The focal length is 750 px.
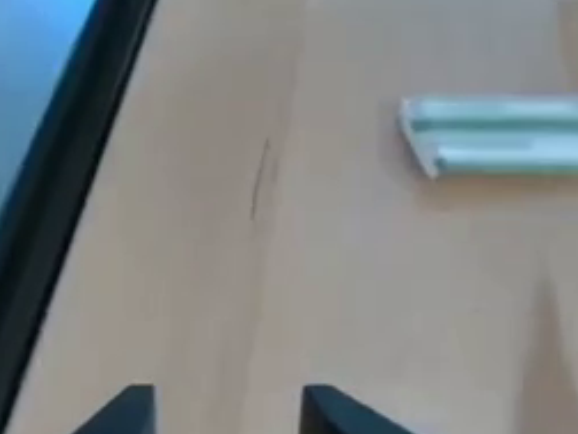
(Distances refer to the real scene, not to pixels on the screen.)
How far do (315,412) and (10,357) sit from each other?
94mm

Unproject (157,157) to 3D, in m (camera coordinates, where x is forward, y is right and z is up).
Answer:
(0.212, -0.038, 0.017)

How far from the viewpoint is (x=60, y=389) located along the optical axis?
0.16 metres

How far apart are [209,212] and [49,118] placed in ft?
0.20

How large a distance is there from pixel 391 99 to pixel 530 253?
0.07 metres

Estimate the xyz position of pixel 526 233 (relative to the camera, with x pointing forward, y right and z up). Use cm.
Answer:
(20.9, 6.1, -0.5)

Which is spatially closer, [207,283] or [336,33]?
[207,283]

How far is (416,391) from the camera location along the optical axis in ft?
0.56

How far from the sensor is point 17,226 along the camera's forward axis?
18.7cm

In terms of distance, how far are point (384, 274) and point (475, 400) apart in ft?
0.13

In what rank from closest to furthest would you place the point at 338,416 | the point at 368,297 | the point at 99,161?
1. the point at 338,416
2. the point at 368,297
3. the point at 99,161

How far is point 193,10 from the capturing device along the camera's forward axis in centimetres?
26.1

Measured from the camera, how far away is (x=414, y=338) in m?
0.18

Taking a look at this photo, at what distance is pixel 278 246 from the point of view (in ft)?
0.64

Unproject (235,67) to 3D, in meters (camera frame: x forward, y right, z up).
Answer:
(0.243, -0.018, 0.047)

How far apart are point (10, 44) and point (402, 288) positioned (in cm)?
138.0

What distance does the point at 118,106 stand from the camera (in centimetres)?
22.6

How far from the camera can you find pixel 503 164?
0.737 ft

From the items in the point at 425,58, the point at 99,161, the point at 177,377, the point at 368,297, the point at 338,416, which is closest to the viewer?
the point at 338,416

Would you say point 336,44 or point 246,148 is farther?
point 336,44

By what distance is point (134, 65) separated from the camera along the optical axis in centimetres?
23.9

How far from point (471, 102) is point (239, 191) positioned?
3.18 inches

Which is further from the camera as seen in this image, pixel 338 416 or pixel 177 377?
pixel 177 377
